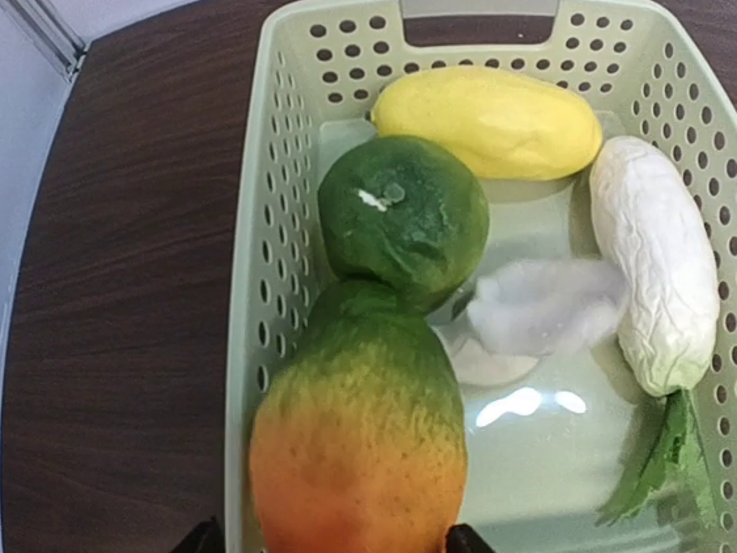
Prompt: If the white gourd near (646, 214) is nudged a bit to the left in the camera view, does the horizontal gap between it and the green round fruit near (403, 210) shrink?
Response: yes

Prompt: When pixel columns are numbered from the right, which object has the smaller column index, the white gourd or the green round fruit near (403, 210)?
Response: the white gourd

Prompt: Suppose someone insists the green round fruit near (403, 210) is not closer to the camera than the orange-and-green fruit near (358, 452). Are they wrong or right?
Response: right

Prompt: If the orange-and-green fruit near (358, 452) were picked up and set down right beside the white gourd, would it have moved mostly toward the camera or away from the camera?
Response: away from the camera

